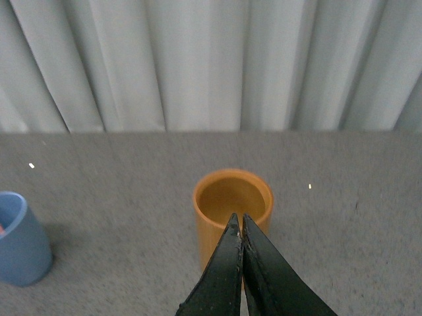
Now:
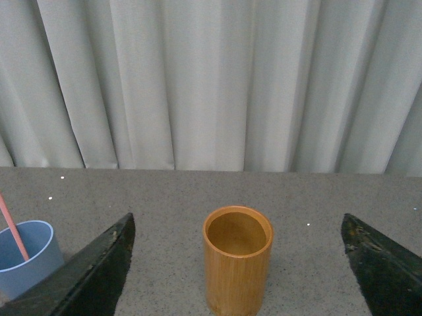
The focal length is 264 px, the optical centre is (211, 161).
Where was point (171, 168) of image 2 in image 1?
[162, 129]
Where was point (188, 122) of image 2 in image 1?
[177, 78]
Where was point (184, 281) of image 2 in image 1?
[177, 250]
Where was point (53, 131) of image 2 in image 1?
[28, 92]
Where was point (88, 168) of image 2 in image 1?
[71, 132]
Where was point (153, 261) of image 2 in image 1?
[144, 230]
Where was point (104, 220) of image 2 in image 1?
[91, 188]
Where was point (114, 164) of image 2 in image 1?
[99, 127]
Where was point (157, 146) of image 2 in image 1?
[145, 106]
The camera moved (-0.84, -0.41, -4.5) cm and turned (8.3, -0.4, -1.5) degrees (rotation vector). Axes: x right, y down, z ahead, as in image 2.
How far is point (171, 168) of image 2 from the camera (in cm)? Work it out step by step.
Same point in image 1: (162, 129)
Lens distortion: small
Without the rotation = (162, 129) rotated by (-8.3, 0.4, 1.5) degrees = (165, 166)
Shift in x = 165 - 171 = -6 px, too small to triangulate
Estimated depth ≈ 65.9 cm
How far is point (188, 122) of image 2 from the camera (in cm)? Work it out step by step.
Same point in image 1: (177, 78)
Lens distortion: small
Without the rotation = (177, 78) rotated by (-8.3, 0.4, 1.5) degrees = (182, 118)
Shift in x = 182 - 188 = -6 px, too small to triangulate
Estimated depth ≈ 60.6 cm
